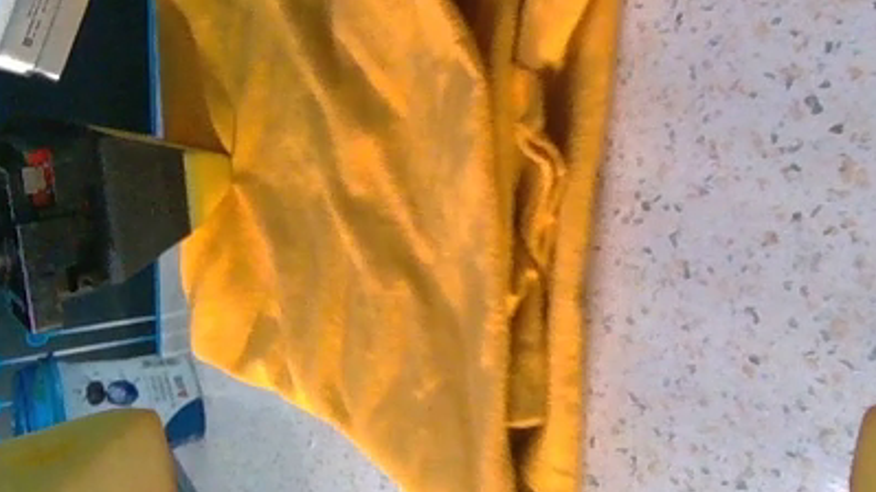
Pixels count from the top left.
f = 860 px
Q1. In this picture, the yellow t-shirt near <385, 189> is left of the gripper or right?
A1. left

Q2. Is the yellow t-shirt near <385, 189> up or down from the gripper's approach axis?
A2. down

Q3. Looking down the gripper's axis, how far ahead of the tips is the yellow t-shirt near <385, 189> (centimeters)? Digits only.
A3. 19.4

